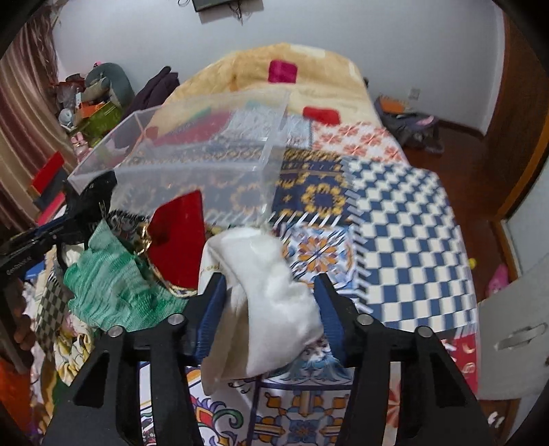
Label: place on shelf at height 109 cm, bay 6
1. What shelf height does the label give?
The label gives a shelf height of 109 cm.
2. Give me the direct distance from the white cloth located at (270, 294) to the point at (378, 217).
about 14.2 cm
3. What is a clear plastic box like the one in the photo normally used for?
Storing things
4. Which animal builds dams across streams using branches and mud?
A beaver
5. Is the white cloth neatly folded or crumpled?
Crumpled
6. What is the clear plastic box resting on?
A patterned patchwork cloth
